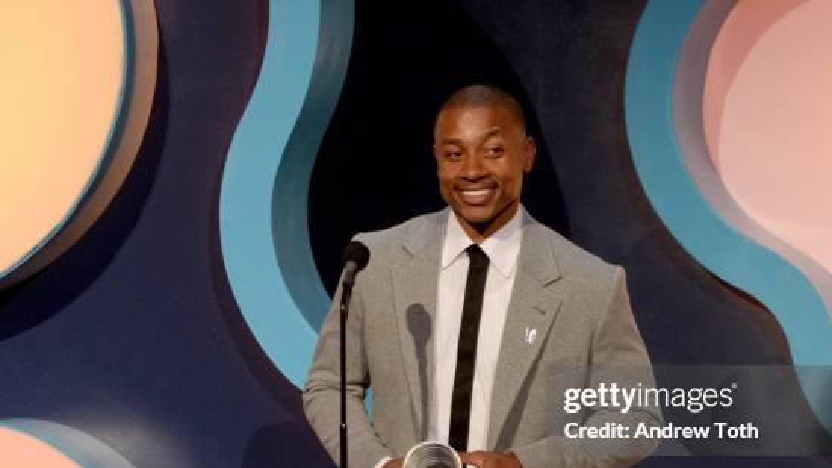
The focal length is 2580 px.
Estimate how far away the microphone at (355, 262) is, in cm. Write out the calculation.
Edges: (360, 241), (351, 283)
Actual size parallel to the image plane ≈ 9.0 cm
Size in pixels = √((360 − 351)² + (283 − 241)²) = 43 px
Depth = focal length × actual size / size in pixels = 2580 × 9.0 / 43 = 540.0 cm
